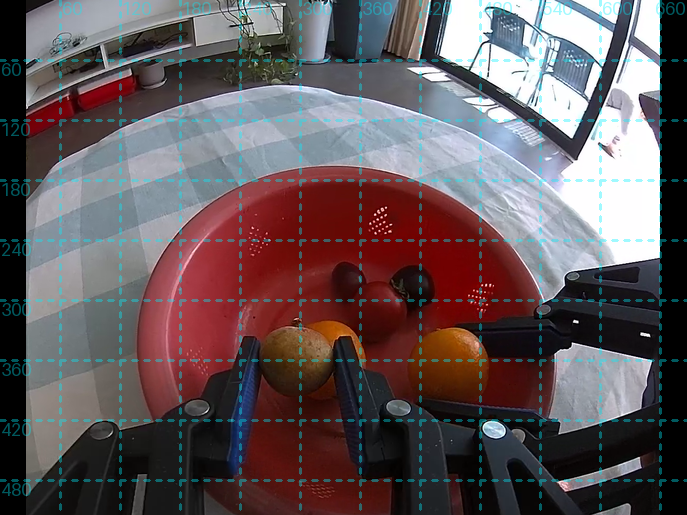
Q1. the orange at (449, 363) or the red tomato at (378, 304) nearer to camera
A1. orange

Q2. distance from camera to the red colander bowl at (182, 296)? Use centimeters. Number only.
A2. 12.8

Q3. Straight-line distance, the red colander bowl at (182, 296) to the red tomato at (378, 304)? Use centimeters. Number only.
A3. 9.9

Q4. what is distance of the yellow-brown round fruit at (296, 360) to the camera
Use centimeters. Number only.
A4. 10.2

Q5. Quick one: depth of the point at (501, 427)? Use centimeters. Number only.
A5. 6.9

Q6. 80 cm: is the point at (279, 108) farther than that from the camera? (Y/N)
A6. N.

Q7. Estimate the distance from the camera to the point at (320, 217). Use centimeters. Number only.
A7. 19.5

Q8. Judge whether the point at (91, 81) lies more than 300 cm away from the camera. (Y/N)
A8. N.

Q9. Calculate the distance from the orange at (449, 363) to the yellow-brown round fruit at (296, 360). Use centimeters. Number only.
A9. 6.2

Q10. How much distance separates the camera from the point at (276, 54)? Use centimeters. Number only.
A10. 165.7

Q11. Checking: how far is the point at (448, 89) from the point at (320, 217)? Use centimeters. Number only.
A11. 207.8

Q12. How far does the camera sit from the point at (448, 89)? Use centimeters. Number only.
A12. 182.0

